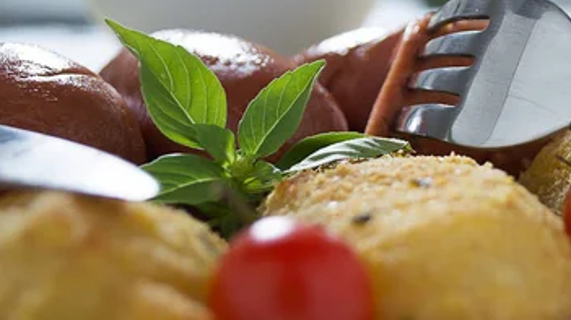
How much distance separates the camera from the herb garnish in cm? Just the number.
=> 32.2
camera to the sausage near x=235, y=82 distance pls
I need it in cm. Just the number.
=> 36.9
